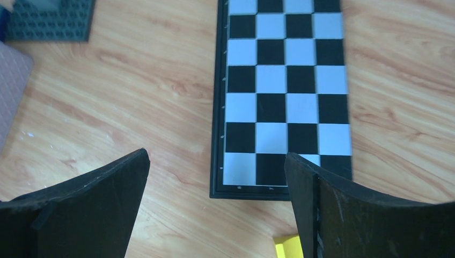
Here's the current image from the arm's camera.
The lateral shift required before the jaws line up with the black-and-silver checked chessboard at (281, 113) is 71 millimetres right.
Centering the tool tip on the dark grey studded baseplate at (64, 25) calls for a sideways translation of 241 millimetres left.
